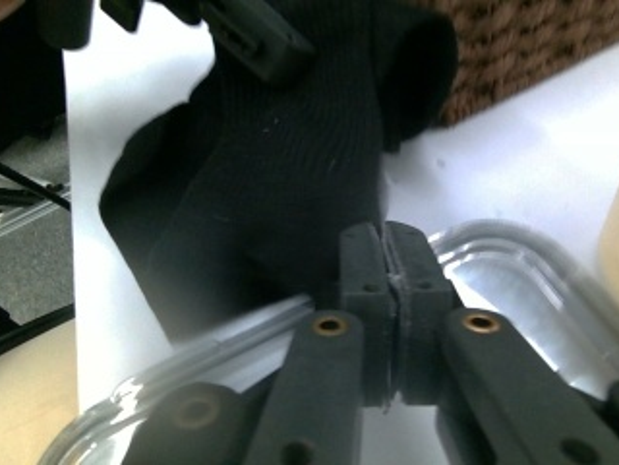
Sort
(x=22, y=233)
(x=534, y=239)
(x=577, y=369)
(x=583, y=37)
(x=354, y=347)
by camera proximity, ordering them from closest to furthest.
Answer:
1. (x=354, y=347)
2. (x=577, y=369)
3. (x=534, y=239)
4. (x=583, y=37)
5. (x=22, y=233)

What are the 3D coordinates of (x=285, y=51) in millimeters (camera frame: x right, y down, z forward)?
(-9, -67, 157)

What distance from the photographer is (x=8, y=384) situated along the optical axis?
0.973ft

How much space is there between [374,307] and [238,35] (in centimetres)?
13.1

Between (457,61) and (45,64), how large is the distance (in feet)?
5.277

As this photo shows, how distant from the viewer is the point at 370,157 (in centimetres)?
14.4

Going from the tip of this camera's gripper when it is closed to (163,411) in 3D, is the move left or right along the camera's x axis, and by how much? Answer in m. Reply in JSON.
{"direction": "left", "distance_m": 0.037}

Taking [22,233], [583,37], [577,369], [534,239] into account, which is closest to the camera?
[577,369]

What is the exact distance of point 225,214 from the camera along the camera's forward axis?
0.147 metres

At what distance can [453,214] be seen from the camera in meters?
0.167

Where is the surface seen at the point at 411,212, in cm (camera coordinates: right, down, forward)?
(4.3, -0.9, 17.4)

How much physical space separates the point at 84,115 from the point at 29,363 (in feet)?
0.579

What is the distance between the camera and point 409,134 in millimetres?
188

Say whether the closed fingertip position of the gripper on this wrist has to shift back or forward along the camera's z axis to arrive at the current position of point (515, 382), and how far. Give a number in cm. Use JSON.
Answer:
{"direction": "back", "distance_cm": 5.7}

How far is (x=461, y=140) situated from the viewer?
0.187m

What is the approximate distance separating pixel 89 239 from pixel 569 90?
0.241 metres

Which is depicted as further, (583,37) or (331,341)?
(583,37)

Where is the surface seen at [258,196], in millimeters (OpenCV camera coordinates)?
(-17, -12, 142)

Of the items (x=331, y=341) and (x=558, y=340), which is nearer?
(x=331, y=341)

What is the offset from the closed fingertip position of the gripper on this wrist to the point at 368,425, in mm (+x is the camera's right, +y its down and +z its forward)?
(1, 52, 20)

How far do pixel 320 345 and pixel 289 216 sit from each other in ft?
0.248

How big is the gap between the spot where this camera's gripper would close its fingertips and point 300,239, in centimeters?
3.2

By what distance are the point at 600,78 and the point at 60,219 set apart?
1408 millimetres

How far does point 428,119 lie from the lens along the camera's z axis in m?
0.180

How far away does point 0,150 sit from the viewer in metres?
1.572

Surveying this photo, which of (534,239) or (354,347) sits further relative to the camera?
(534,239)

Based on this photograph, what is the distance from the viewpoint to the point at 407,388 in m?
0.079
